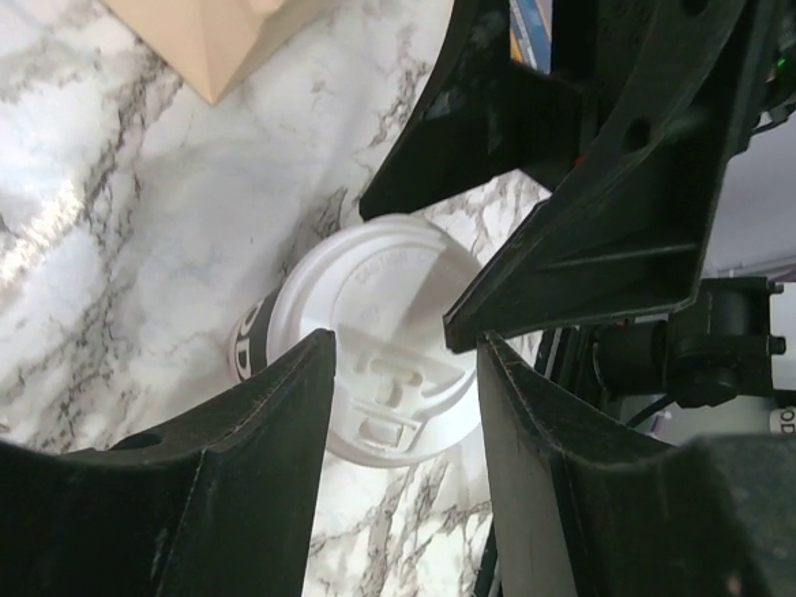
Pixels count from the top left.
Relative to the gripper, the white lid at [379, 282] is on the left.
The distance from the camera to the white lid at [379, 282] is 0.18 m.
For the fingers to line up with the paper bag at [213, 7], the hand should shift 0.09 m left.
The gripper's remaining advance to be level with the paper bag is 0.17 m.
